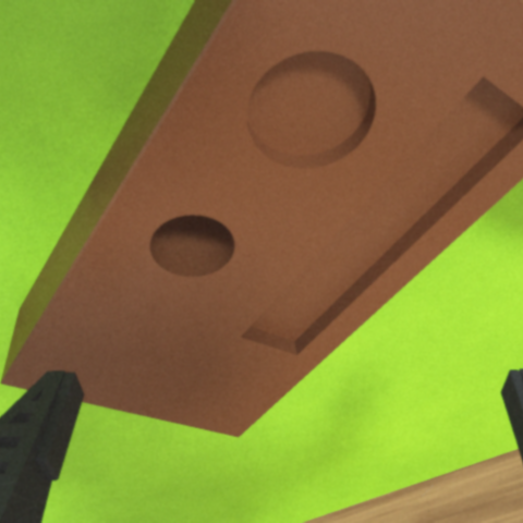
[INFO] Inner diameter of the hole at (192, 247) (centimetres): 2
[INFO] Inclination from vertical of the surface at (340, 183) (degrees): 90
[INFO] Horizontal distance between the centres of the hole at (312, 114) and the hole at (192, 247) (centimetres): 4
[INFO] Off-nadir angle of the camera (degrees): 44
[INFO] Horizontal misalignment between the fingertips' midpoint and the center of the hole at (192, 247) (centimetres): 3
